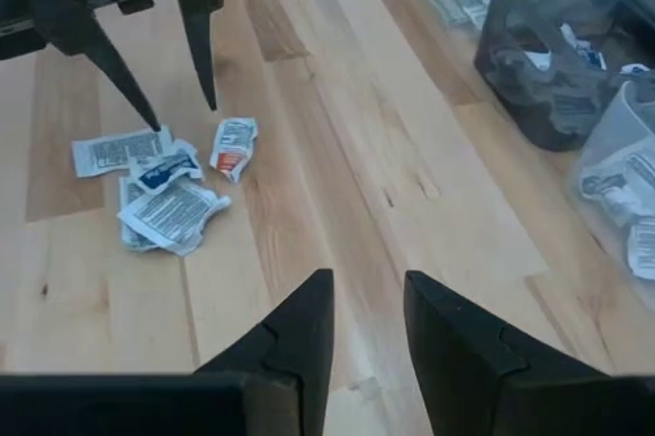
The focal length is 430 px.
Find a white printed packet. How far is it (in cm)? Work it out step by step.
Pixel: (237, 132)
Opposite edges: (214, 143), (252, 152)
Size in pixels = √((252 − 214)² + (152 − 143)²) = 39 px
Real size ≈ 2.8 cm
Depth = focal length × real size / size in pixels = 430 × 2.8 / 39 = 30.9 cm
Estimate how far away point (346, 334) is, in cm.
24.0
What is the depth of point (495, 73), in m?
0.347
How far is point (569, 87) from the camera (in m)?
0.279
